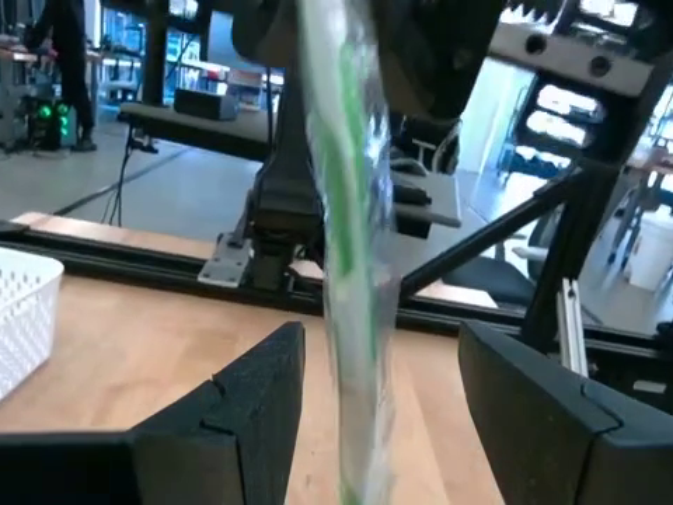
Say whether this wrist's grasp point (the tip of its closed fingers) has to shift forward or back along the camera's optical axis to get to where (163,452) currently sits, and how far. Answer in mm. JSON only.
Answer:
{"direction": "back", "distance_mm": 70}

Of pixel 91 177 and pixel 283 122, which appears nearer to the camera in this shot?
pixel 283 122

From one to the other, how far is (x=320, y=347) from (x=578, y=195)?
347mm

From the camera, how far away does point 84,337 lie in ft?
1.429

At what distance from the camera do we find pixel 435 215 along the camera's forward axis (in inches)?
36.02

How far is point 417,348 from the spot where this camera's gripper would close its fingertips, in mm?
450

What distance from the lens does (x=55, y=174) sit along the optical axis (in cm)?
364.1

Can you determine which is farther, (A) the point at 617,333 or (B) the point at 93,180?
(B) the point at 93,180

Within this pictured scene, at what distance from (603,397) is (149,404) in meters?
0.373

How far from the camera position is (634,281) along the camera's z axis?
3704 millimetres

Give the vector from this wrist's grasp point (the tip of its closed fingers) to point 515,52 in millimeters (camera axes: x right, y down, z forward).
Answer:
(44, -81, 28)

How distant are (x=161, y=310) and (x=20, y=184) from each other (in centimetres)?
347.1

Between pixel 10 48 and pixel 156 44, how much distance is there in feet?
12.513

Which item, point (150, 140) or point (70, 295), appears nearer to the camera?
point (70, 295)

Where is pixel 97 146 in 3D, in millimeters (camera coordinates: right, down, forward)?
(-2477, -1096, 4690)

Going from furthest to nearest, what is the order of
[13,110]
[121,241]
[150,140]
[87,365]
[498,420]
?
[13,110] → [150,140] → [121,241] → [87,365] → [498,420]

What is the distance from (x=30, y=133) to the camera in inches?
159.90

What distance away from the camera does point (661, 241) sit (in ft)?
11.599

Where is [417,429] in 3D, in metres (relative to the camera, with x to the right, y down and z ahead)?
(0.073, 0.160, 0.406)

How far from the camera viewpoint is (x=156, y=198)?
352.5 cm

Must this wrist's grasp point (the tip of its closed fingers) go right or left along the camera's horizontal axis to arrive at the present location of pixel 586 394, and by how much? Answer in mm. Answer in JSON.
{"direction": "right", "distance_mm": 28}

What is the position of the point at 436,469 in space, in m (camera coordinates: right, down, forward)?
(0.082, 0.177, 0.367)

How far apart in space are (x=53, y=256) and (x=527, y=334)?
0.607 m

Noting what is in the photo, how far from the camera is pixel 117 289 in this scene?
0.530 meters

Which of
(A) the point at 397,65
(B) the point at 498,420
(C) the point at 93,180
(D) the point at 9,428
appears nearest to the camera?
(B) the point at 498,420

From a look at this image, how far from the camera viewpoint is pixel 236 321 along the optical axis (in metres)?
0.519

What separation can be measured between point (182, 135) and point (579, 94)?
38.02 inches
